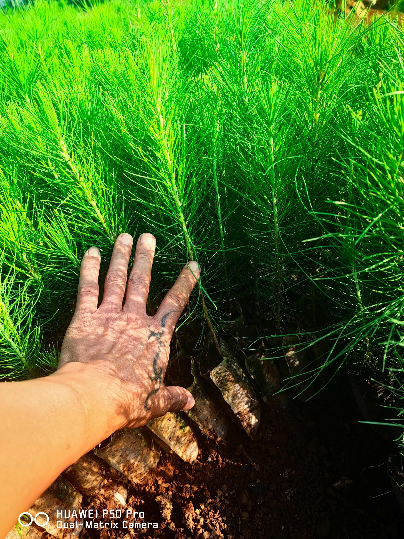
less depth (the soil root plug at (237, 390) vs the spot at pixel (0, 463)):
The spot at pixel (0, 463).
distance from camera to the pine sapling stem at (276, 230):
42.3 centimeters.
farther from camera (the spot at pixel (175, 363) vs the spot at pixel (169, 174)):
The spot at pixel (175, 363).
depth reading for the spot at pixel (355, 443):
45.3 centimeters.
